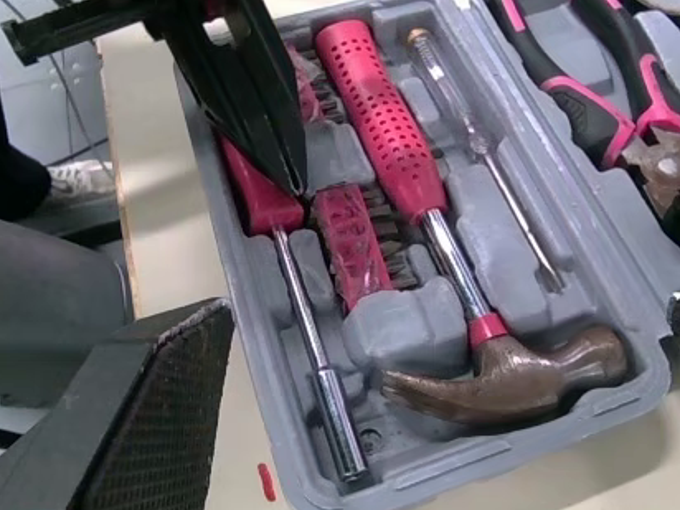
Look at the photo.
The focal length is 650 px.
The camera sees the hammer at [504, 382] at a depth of one hundred ninety millimetres.
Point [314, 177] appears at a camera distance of two hundred thirty-six millimetres.
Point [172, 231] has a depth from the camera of two hundred fifty-four millimetres.
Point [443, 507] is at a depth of one hundred eighty-seven millimetres.
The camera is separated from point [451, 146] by two hundred forty-nine millimetres.
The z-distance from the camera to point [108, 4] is two hundred eighteen millimetres.
